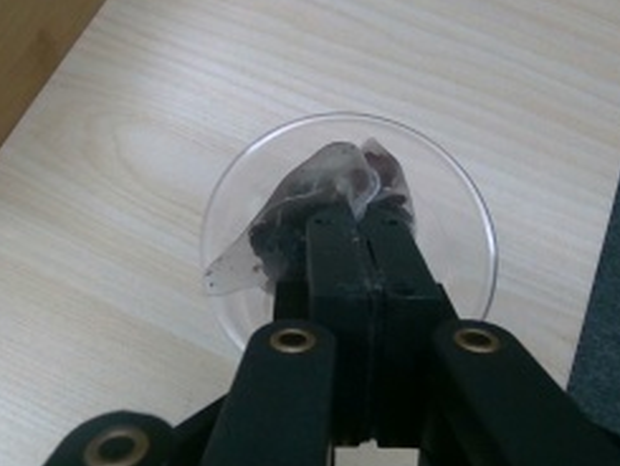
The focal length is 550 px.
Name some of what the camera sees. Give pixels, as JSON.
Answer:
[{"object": "small glass dish", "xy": [456, 208]}, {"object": "clear-wrapped tea bag", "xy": [325, 196]}]

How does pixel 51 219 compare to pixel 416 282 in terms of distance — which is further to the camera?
pixel 51 219

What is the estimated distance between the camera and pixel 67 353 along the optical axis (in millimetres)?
211

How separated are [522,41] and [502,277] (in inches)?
4.76

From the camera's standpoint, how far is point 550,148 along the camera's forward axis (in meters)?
0.250

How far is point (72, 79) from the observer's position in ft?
0.810

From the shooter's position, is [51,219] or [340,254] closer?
[340,254]

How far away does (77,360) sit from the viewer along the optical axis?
0.210 metres

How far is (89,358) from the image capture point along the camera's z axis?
0.211 m

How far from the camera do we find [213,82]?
0.251 m

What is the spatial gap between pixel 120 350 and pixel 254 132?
107mm

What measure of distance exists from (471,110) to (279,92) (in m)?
0.089

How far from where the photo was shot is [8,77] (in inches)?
8.70

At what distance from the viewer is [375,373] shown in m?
0.083

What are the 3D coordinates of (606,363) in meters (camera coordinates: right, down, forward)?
(0.482, 0.212, 0.905)

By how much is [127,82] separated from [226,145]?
0.183 feet

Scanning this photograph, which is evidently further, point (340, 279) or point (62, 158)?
point (62, 158)

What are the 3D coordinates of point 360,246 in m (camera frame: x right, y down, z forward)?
(0.009, 0.002, 0.098)
